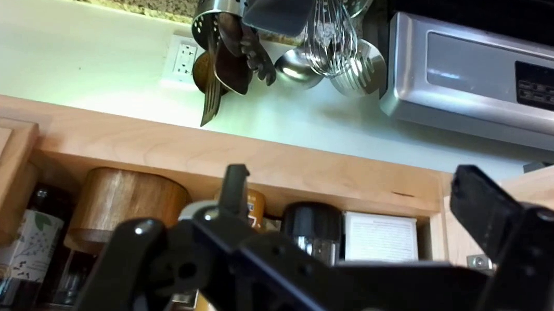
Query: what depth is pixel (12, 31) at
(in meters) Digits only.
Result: 0.692
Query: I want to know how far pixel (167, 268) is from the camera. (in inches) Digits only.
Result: 4.4
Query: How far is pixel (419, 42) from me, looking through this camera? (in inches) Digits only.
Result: 25.2
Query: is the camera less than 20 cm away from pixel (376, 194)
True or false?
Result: False
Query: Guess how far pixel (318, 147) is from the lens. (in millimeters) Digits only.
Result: 707
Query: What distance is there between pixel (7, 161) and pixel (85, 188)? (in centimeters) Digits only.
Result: 7.1
